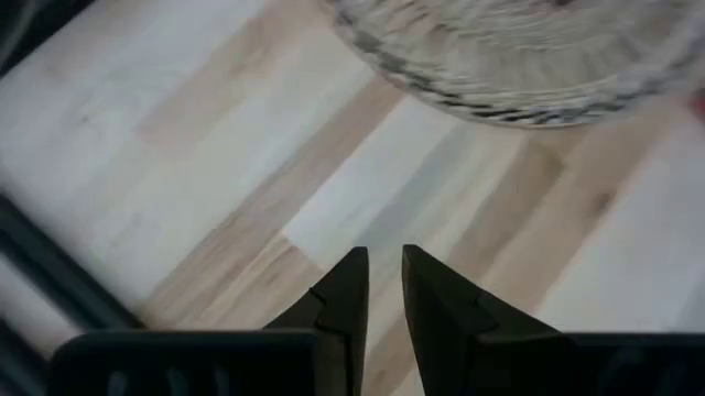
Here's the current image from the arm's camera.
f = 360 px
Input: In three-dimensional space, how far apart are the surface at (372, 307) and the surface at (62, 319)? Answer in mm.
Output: About 199 mm
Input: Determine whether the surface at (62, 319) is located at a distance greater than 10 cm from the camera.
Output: Yes
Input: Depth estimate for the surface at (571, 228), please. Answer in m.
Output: About 0.269 m
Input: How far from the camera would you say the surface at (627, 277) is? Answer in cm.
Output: About 26.6 cm
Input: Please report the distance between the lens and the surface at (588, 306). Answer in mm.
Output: About 260 mm
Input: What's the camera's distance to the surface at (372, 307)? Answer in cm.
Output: About 24.8 cm
